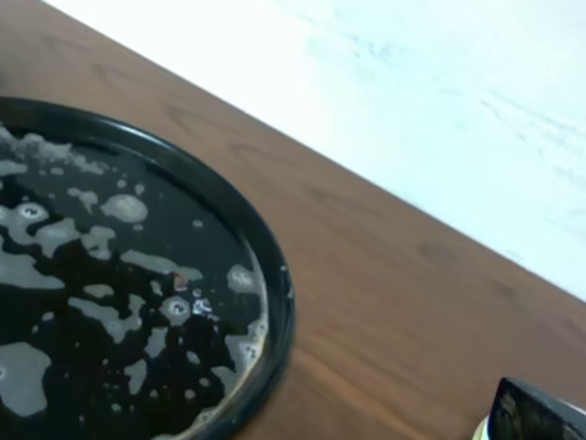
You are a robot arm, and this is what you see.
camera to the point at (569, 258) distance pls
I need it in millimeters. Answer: 592 mm.
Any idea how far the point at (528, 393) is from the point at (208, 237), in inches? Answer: 13.4 in.
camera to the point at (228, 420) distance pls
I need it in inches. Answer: 10.8 in.
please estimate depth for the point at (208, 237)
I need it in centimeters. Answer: 40.7 cm.
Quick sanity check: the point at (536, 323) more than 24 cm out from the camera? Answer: Yes.
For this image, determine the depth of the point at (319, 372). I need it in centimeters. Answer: 34.7 cm.
